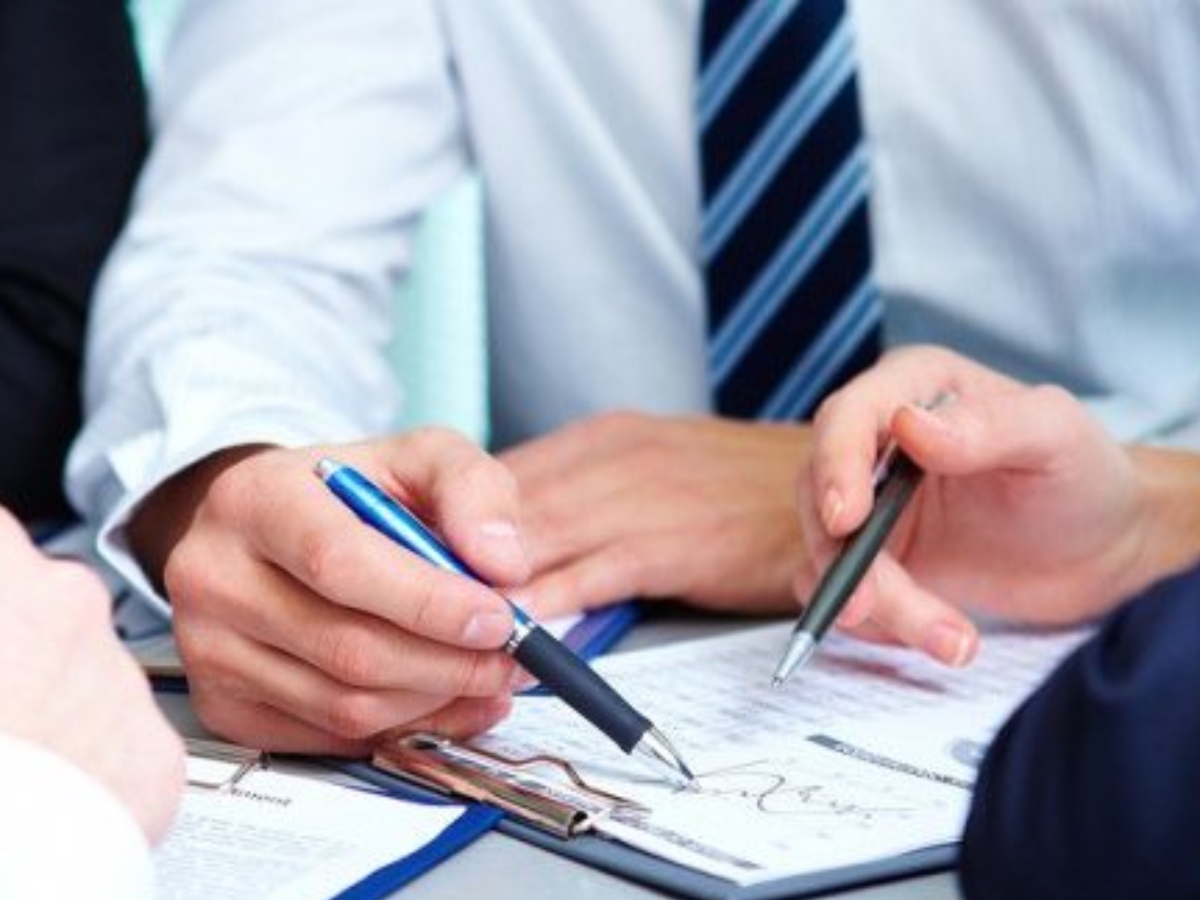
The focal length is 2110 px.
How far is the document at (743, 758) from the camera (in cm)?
77.0
